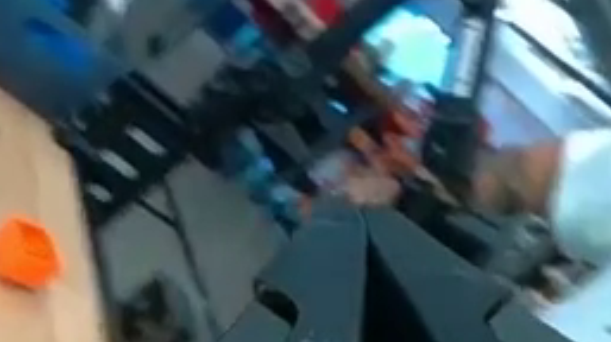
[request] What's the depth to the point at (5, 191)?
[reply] 513 mm
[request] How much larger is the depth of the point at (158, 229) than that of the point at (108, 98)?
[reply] 2122 mm
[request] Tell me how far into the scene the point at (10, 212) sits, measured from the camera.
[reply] 500 mm
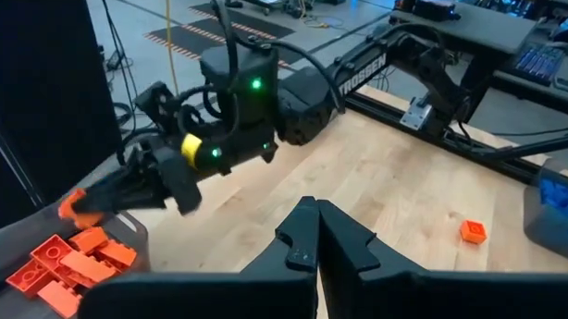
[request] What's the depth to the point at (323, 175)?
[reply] 619 mm
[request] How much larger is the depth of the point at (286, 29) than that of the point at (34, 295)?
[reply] 3611 mm
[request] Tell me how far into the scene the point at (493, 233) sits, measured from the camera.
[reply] 555 mm
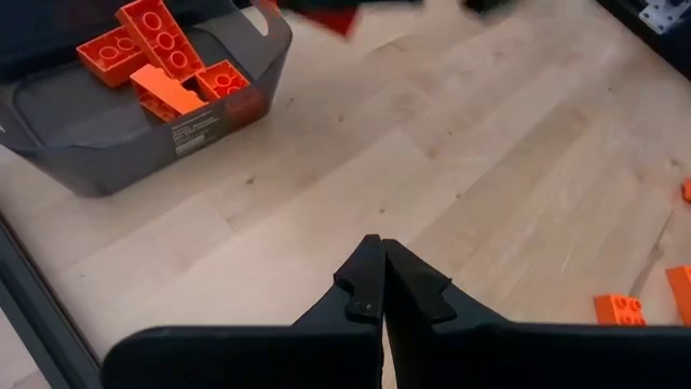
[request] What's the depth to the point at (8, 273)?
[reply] 216 mm
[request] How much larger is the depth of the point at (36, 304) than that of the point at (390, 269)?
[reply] 125 mm
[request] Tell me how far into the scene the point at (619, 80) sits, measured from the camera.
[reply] 527 mm
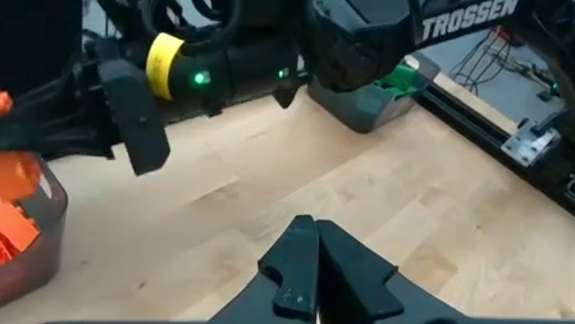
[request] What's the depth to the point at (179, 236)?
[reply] 396 mm
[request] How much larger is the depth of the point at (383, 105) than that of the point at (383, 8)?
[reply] 279 mm
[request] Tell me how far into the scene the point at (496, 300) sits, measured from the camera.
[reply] 468 mm
